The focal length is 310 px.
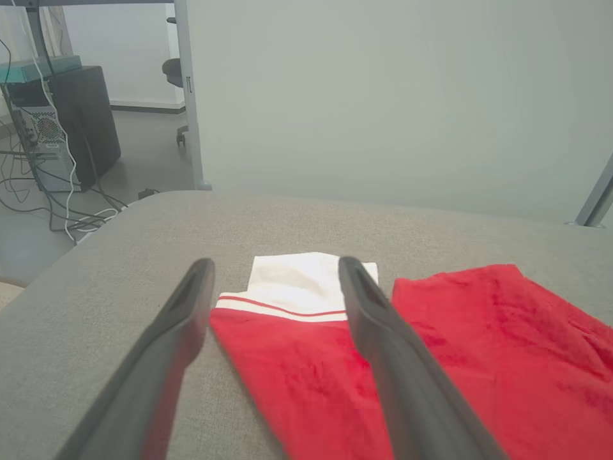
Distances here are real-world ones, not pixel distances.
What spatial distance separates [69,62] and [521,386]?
5.832ft

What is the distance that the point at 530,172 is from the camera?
0.770 meters

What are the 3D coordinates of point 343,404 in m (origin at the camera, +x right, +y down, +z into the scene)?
(0.024, 0.113, 0.200)

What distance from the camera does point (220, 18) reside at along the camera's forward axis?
679 mm

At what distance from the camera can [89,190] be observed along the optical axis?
1.380 m

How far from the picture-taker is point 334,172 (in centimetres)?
82.8

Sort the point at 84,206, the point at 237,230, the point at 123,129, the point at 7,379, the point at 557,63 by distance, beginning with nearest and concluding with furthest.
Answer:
the point at 7,379
the point at 237,230
the point at 557,63
the point at 84,206
the point at 123,129

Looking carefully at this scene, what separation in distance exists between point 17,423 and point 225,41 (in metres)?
0.757

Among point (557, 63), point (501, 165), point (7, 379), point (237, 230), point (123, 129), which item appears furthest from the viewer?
point (123, 129)

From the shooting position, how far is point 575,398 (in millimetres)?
226

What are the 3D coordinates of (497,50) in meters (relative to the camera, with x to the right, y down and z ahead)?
(0.383, -0.360, 0.658)

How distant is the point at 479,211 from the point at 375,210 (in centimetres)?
46.7

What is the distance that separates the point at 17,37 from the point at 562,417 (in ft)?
11.376

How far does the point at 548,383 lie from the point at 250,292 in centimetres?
24.6

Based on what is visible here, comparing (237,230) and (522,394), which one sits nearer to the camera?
(522,394)

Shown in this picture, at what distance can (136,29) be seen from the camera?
2516mm

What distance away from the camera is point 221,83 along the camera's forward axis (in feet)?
2.451

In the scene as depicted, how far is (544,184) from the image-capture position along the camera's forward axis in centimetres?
78.0

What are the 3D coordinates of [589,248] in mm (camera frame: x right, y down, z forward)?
(376, 24, 431)

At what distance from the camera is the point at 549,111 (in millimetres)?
702

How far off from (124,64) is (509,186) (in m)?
3.114

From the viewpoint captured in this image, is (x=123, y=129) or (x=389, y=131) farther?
(x=123, y=129)

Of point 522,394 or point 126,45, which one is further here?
point 126,45
